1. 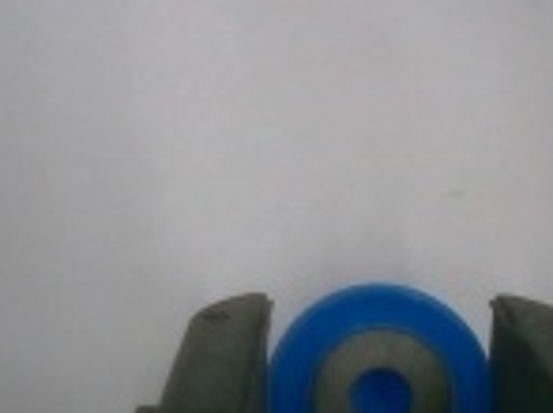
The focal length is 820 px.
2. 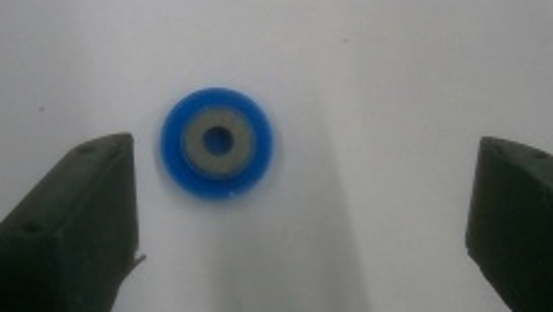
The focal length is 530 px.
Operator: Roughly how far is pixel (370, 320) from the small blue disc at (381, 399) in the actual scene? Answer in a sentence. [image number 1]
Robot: The straight-line distance between pixel (370, 320) and the small blue disc at (381, 399) is 0.9 cm.
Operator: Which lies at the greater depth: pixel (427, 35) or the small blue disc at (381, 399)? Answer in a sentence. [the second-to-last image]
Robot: Looking at pixel (427, 35) and the small blue disc at (381, 399), the one further back is pixel (427, 35).
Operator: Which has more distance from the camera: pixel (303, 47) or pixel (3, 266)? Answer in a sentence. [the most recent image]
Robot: Of pixel (3, 266) and pixel (303, 47), the more distant from the viewpoint is pixel (303, 47).
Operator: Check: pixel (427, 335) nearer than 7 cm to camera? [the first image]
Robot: no
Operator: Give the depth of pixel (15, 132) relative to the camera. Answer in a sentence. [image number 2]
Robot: The picture puts pixel (15, 132) at a depth of 13.8 cm.
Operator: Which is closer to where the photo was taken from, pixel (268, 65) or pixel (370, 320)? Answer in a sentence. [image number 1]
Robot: Looking at pixel (268, 65) and pixel (370, 320), the camera sits closer to pixel (370, 320).
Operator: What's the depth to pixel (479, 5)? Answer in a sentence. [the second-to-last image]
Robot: The distance from the camera to pixel (479, 5) is 14.3 cm.
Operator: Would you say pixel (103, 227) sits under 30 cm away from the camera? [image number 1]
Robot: yes
